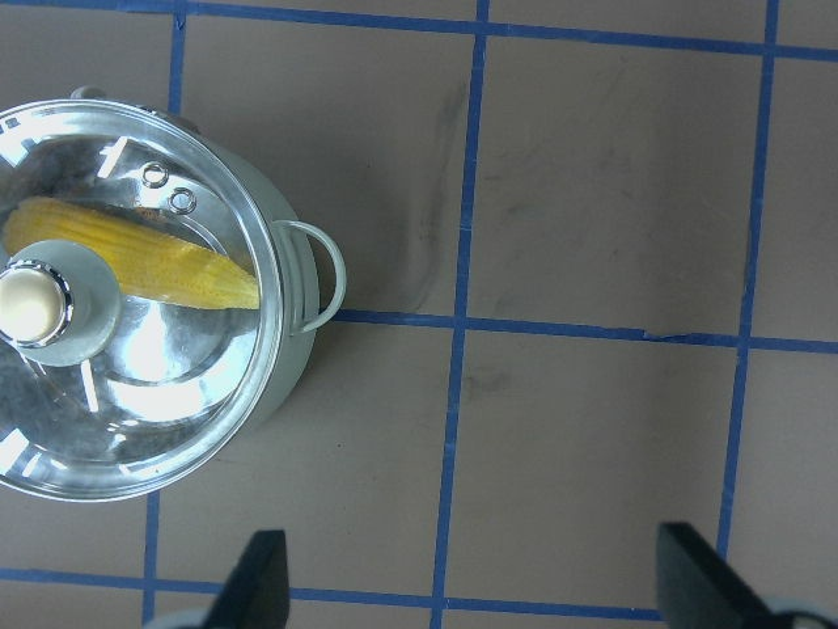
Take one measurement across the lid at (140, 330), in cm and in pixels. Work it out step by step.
Physical size ≈ 23.3 cm
Edge pixels: (140, 108), (140, 493)
Size in pixels = 493 − 108 = 385 px
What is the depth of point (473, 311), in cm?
50.2
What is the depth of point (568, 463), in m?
0.51
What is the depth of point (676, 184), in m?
0.50
